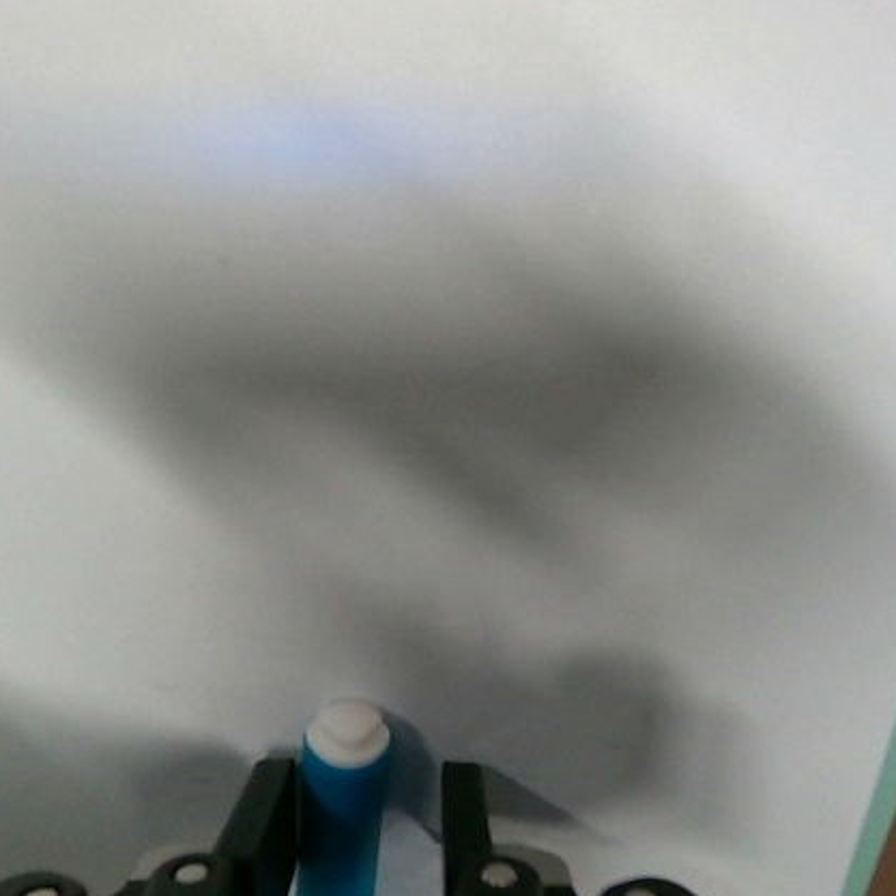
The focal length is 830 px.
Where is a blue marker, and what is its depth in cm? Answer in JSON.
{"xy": [344, 776], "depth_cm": 14.6}
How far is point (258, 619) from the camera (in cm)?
15.4
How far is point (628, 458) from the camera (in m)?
0.140
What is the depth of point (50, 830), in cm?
17.3
